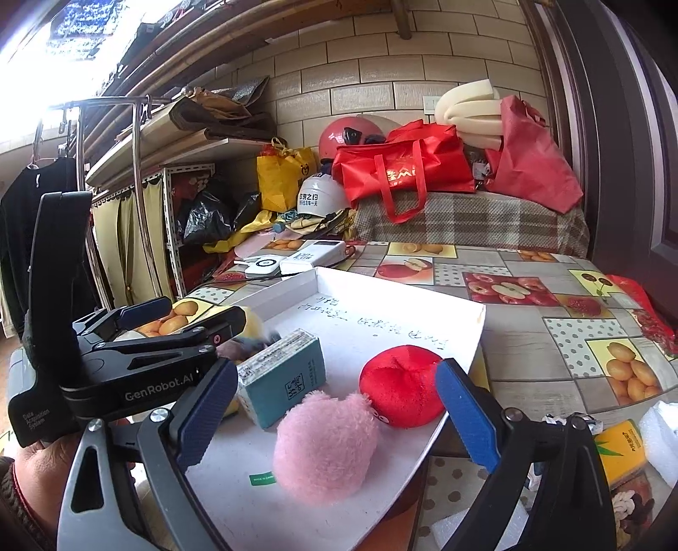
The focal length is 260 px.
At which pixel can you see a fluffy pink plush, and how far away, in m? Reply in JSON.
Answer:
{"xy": [326, 444], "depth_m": 0.122}

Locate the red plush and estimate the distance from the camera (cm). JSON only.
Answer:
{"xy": [398, 382], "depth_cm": 15.9}

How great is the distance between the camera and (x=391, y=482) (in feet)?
0.428

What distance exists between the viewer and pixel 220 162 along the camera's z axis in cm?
108.2

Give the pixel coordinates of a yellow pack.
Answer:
(619,453)

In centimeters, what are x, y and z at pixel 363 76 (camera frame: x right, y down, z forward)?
(11.6, -88.7, 83.5)

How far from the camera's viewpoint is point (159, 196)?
848 millimetres

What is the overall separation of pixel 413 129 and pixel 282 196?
0.516 metres

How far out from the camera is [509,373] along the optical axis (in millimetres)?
207

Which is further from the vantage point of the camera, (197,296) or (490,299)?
(197,296)

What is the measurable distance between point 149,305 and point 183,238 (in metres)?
0.919

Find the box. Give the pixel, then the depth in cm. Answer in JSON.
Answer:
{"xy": [424, 304], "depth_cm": 29.3}

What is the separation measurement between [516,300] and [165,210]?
1.161 m

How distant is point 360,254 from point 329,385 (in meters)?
0.385

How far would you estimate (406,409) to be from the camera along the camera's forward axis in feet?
0.488

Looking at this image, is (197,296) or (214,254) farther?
(214,254)

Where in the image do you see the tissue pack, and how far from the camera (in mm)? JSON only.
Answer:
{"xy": [284, 382], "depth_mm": 181}

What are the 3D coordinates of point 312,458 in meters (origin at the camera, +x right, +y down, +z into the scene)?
(-0.013, 0.090, 0.115)

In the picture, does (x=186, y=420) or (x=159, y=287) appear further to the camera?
(x=159, y=287)

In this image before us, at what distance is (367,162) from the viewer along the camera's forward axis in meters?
0.691

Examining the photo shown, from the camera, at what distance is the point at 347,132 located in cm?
75.7

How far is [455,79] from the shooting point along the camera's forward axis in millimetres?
717
